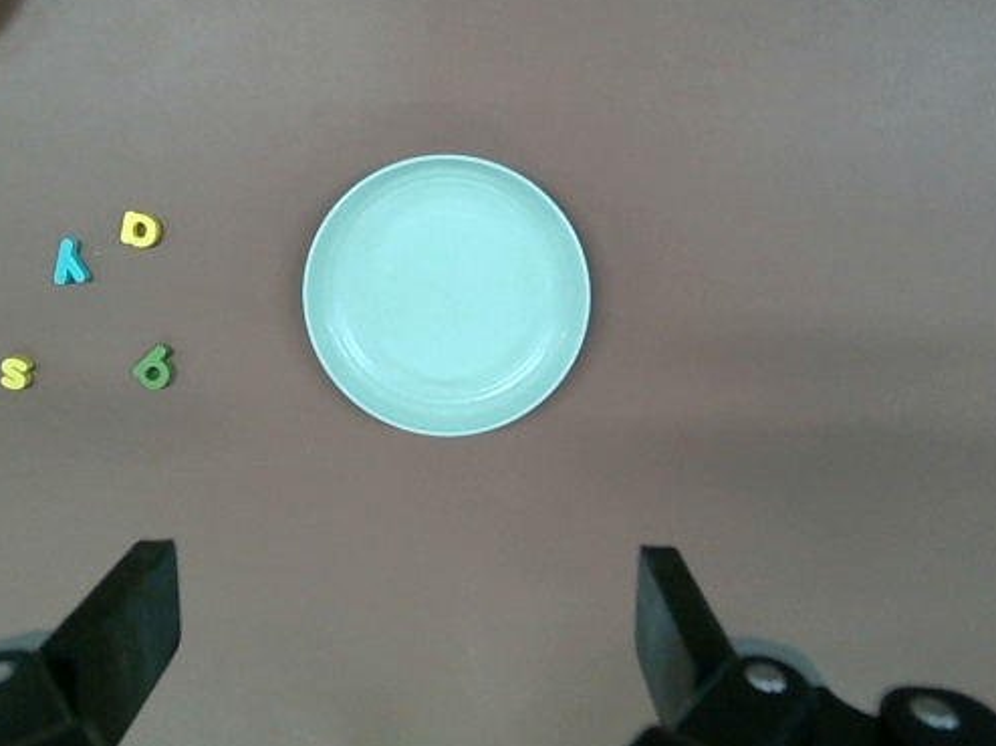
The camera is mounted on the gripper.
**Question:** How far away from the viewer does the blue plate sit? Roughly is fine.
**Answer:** The blue plate appears at a camera distance of 22 inches.

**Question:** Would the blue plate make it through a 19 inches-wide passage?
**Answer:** Yes.

